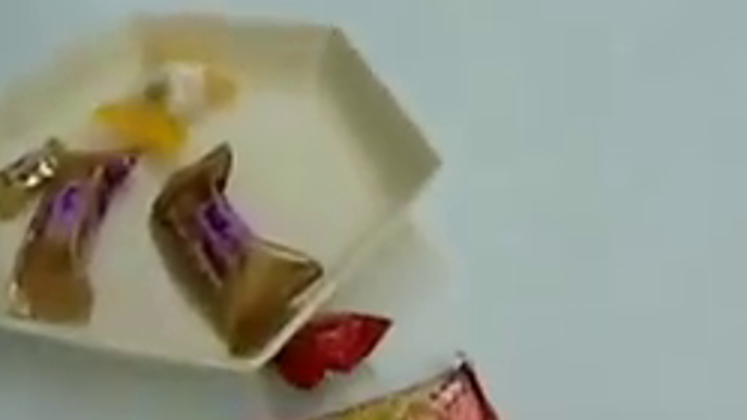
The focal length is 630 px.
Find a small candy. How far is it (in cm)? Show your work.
Pixel: (337, 340)
Endpoints: (293, 384), (361, 316)
Size in the image = √((361 − 293)² + (384 − 316)²) = 96 px
True size ≈ 3.3 cm
Depth = focal length × true size ÷ size in the image = 630 × 3.3 ÷ 96 = 21.7 cm
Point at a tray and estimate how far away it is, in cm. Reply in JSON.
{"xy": [331, 154], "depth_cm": 28.7}
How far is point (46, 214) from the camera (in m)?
0.220
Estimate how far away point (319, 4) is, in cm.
39.7
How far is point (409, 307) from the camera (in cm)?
24.3
